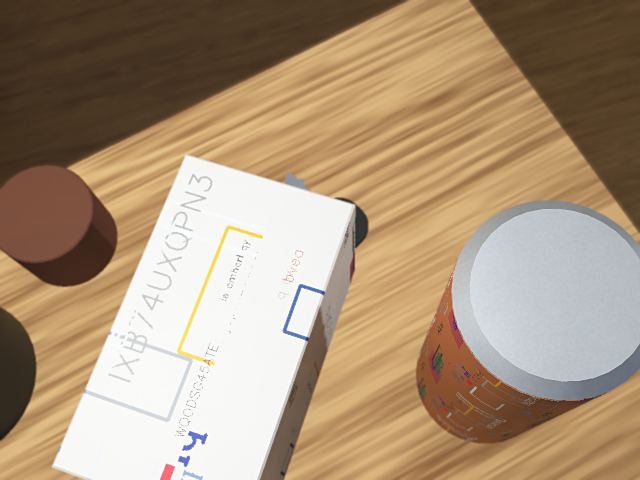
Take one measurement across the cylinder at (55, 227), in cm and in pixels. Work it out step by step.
Actual size ~ 5.4 cm
Edges: (8, 180), (99, 272)
Size in the image = sqrt((99 - 8)**2 + (272 - 180)**2) = 129 px
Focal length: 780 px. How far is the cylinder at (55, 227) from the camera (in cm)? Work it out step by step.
Depth = focal length * actual size / size in the image = 780 * 5.4 / 129 = 32.7 cm
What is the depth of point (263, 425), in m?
0.245
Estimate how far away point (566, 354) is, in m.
0.192
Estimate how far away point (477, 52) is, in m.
0.375
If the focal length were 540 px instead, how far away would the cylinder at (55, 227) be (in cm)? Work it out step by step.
Depth = focal length * actual size / size in the image = 540 * 5.4 / 129 = 22.6 cm
